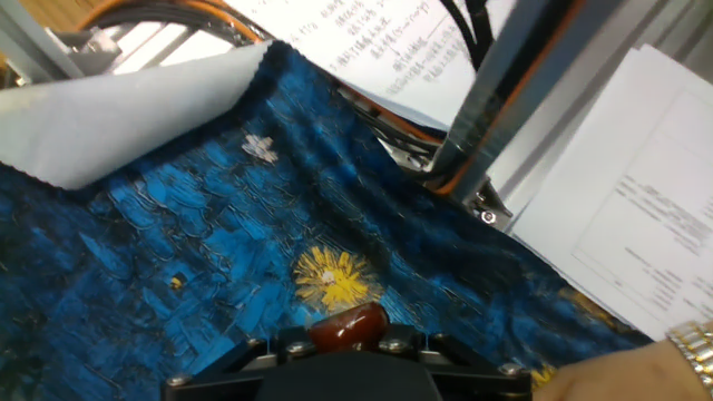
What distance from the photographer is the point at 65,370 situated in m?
0.33

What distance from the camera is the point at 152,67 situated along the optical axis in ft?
1.29

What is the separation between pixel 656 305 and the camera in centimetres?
35.6

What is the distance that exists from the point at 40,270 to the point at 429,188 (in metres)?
0.27

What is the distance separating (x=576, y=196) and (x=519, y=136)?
62mm

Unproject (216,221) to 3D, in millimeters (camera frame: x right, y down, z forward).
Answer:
(-103, 18, 362)

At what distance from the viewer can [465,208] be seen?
350 mm

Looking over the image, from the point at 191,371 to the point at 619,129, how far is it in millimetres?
364

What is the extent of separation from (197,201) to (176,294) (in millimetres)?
67

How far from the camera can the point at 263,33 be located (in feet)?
1.33

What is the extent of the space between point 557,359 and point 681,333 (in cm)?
7.8

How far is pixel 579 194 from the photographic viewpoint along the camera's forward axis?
1.246 ft

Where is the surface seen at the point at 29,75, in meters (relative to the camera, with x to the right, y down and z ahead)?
(-0.226, -0.082, 0.345)

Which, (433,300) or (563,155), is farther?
(563,155)

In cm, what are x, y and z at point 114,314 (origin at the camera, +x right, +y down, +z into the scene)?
(-16.6, 8.0, 34.1)

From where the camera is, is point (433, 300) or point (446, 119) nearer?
point (433, 300)

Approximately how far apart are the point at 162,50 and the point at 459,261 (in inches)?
11.05

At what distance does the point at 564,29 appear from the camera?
16.3cm

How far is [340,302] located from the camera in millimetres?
349

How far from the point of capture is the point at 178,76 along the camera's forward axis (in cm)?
35.6
